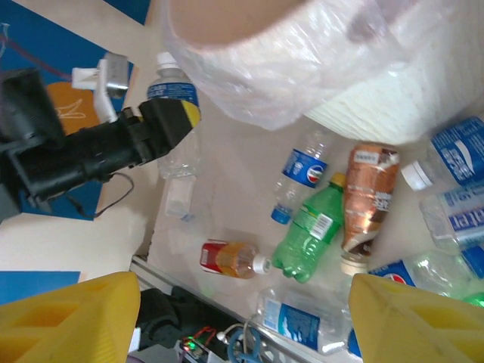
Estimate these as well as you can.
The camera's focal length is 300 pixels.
[request] Sweeping the orange bottle @ x=239, y=260 closer to the green bottle @ x=318, y=221: fingers go on which side of the orange bottle @ x=239, y=260, left or right, in the camera view?
[reply] left
[request] Which horizontal direction in the image must a gripper holding the green bottle @ x=318, y=221 go to deliver it to the orange bottle @ x=239, y=260, left or right?
[reply] left
